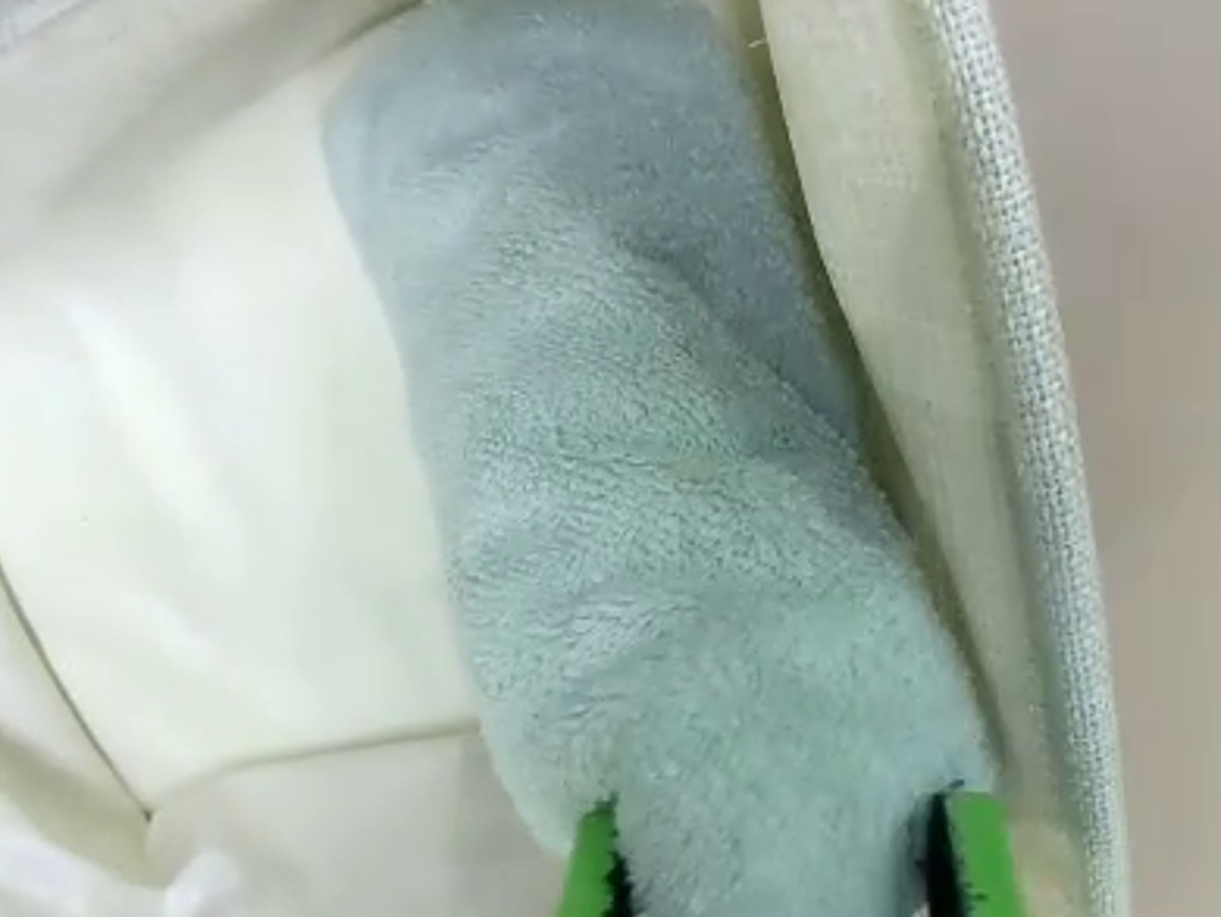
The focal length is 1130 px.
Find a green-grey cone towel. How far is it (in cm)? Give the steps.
Location: (643, 492)
Edges: (471, 666), (898, 521)
Apparent span = √((898 − 471)² + (666 − 521)²) = 451 px
True span ≈ 6.6 cm
Distance = focal length × true span ÷ apparent span = 1130 × 6.6 ÷ 451 = 16.5 cm
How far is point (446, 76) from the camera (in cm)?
19.4
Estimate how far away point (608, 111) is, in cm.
19.2
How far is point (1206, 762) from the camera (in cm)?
32.3
